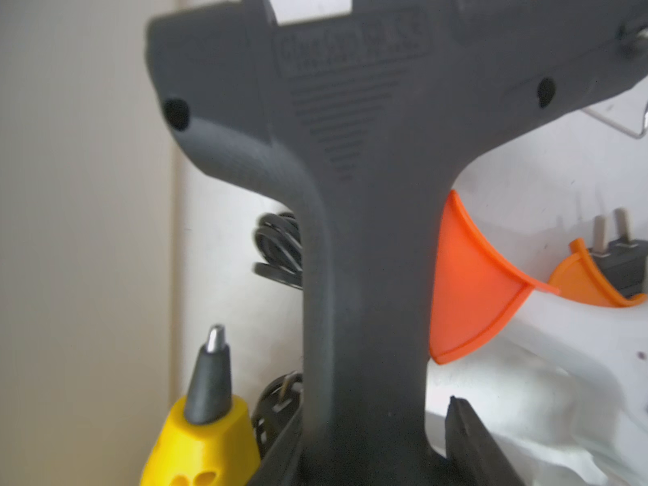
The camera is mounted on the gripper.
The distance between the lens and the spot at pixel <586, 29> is 2.1 in.
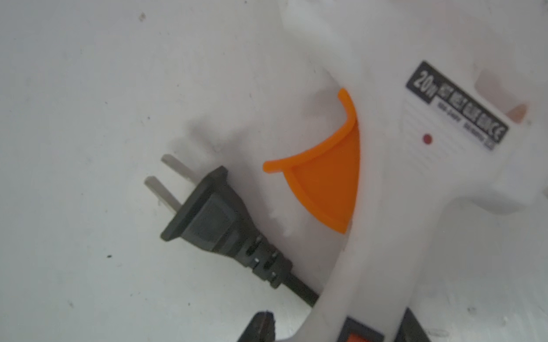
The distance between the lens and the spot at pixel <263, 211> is 4.4 in.
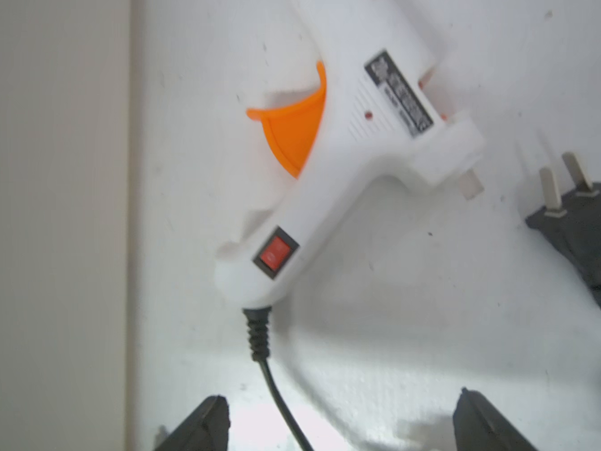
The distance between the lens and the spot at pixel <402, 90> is 4.0 in.
